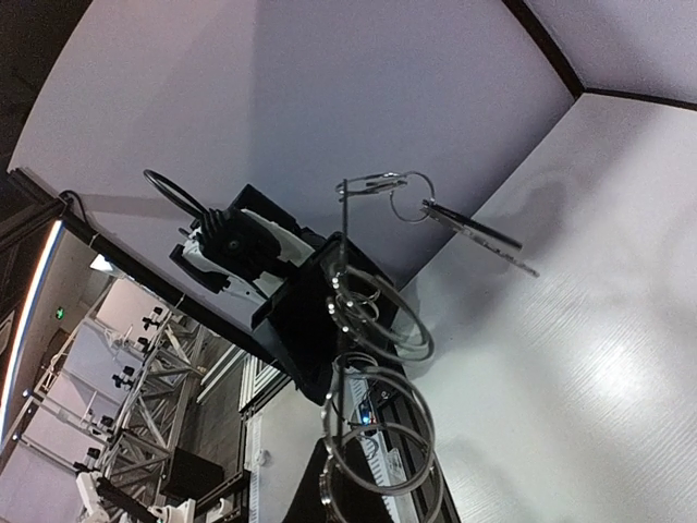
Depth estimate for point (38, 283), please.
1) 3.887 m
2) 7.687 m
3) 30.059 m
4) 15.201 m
1) 3.887 m
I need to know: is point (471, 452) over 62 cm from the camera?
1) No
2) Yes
1) No
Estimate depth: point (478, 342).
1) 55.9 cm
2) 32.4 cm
1) 55.9 cm
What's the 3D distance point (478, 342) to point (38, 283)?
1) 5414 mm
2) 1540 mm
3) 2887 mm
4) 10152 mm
1) 5414 mm
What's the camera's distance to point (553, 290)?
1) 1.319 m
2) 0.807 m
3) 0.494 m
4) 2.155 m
3) 0.494 m
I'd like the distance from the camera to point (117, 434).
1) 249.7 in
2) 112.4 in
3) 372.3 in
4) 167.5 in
2) 112.4 in
